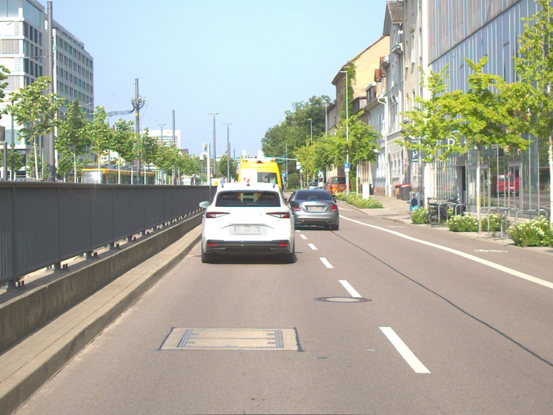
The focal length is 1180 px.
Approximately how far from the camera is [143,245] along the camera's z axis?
19680mm

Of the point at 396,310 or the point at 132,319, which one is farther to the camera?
the point at 396,310

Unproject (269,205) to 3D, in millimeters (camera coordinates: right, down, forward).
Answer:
(-138, -34, 21985)

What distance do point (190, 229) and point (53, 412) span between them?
78.1 feet

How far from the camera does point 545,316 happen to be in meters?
13.9

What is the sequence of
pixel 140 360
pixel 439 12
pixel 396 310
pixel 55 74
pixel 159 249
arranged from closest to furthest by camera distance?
1. pixel 140 360
2. pixel 396 310
3. pixel 159 249
4. pixel 55 74
5. pixel 439 12

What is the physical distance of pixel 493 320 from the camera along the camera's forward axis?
13.5m

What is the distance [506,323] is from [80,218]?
17.0 feet

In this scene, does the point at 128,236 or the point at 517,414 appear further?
the point at 128,236

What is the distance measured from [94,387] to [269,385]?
1310mm

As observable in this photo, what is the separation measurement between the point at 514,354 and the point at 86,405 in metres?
4.33

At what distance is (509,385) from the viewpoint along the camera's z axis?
8989 millimetres

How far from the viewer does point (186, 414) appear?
7.78m

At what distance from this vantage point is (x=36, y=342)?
10098 mm

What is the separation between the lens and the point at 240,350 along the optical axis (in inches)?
422

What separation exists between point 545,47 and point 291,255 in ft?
32.0

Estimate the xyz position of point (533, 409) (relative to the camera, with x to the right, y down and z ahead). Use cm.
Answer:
(176, 138, 815)

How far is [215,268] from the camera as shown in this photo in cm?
2106

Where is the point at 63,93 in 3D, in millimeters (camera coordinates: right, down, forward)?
(-8995, -4799, 50026)

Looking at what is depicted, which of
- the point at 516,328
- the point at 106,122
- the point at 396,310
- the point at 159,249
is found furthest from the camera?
the point at 106,122

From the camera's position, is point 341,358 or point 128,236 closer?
point 341,358

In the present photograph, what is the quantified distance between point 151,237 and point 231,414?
13.6 m

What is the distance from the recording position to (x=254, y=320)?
43.2 ft
